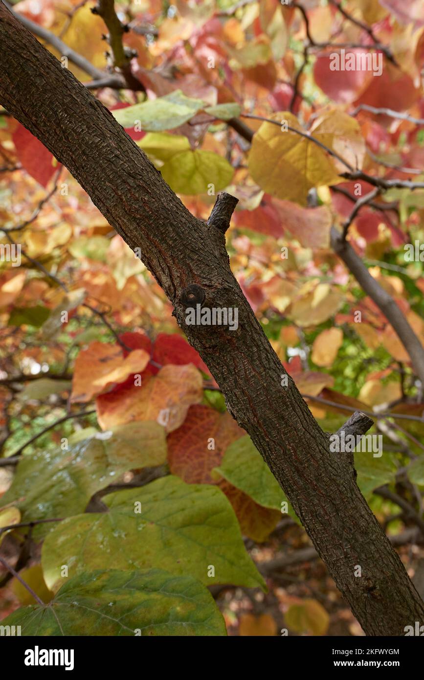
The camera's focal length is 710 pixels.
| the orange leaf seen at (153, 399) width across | 6.6 centimetres |
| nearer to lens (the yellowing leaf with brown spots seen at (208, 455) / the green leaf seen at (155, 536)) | The green leaf |
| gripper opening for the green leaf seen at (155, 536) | 8.9 centimetres |
